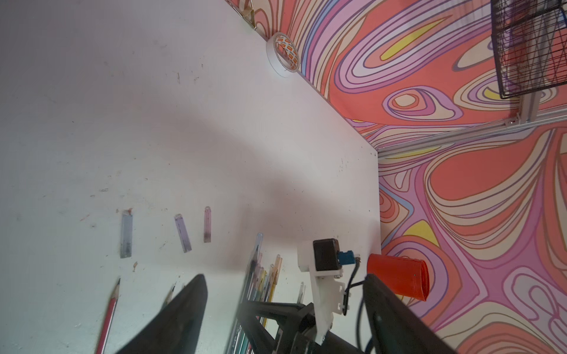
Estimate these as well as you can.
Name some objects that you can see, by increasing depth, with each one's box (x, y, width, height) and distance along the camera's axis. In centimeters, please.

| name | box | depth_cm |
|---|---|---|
| red pencil | [95, 279, 25, 75] | 22.1 |
| small translucent strip | [120, 209, 13, 49] | 23.6 |
| small translucent strip | [175, 214, 17, 39] | 28.4 |
| small translucent strip | [204, 206, 7, 37] | 30.6 |
| red cup | [367, 254, 62, 47] | 57.6 |

